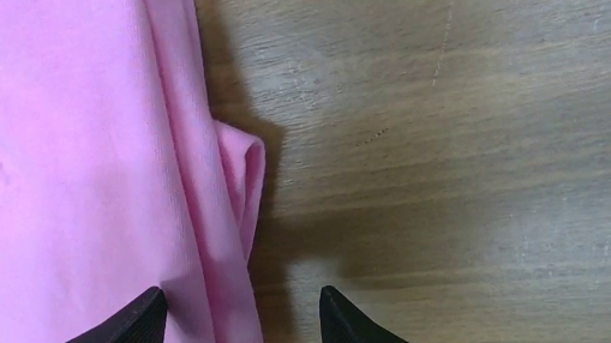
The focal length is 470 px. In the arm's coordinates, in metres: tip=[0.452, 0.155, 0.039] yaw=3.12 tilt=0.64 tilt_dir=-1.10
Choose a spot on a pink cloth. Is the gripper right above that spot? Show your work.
Pink cloth: at (57, 173)
Going straight down, the gripper lands at: (239, 297)
Gap right in the image ≈ -0.055 m
Gap up in the image ≈ 0.040 m
Image right, in the arm's axes = (cos(yaw), sin(yaw)) = (cos(3.12), sin(3.12)) = (-1.000, 0.022)
Image up, in the arm's axes = (-sin(yaw), cos(yaw)) = (-0.022, -1.000)
Move = gap right · image right + gap up · image up = -0.055 · (-1.000, 0.022) + 0.040 · (-0.022, -1.000) = (0.054, -0.041) m
New position = tip + move = (0.452, 0.155) + (0.054, -0.041) = (0.506, 0.114) m
Length of the move = √(0.054² + (-0.041)²) = 0.068 m
Lined up (within 0.02 m)? 0.068 ≥ 0.02, so no
